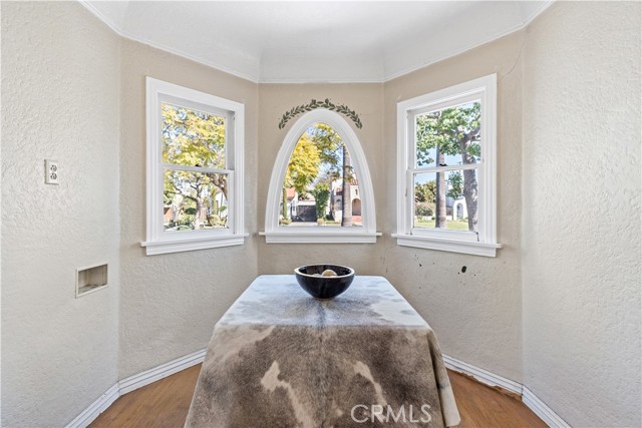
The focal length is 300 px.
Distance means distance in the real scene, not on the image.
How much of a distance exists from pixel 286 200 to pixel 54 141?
168 centimetres

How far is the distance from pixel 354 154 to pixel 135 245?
74.8 inches

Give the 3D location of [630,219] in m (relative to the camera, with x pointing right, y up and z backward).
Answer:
(1.32, -0.02, -1.27)

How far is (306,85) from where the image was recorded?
2.68 m

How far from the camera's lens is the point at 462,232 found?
2.26 m

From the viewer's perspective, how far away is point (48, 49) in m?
1.47

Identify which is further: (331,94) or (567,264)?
(331,94)

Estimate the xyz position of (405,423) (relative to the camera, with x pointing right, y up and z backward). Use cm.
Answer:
(31, -76, -108)

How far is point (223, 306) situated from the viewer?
249 centimetres

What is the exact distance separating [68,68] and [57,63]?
0.21ft

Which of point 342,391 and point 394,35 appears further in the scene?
point 394,35

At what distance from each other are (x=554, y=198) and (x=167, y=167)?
2531mm

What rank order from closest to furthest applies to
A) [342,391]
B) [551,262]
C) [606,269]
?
[342,391] → [606,269] → [551,262]

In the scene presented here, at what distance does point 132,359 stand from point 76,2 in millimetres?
2179

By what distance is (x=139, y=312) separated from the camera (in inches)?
80.6

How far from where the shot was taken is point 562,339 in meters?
1.62

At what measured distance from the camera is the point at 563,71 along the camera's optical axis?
1.62 metres

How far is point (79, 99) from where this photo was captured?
165 centimetres

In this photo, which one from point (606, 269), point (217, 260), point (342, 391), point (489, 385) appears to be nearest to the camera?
point (342, 391)

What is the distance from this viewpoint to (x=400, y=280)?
101 inches

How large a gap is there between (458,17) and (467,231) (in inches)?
60.5

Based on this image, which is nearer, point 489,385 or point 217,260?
point 489,385

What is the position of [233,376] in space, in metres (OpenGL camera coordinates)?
(-0.34, -0.62, -1.14)
